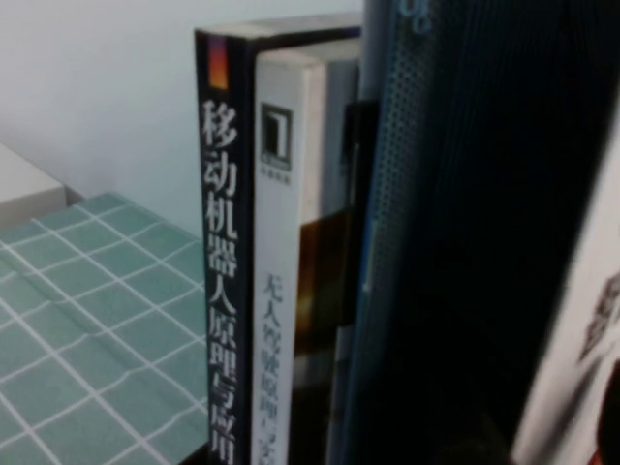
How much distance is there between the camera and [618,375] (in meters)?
0.11
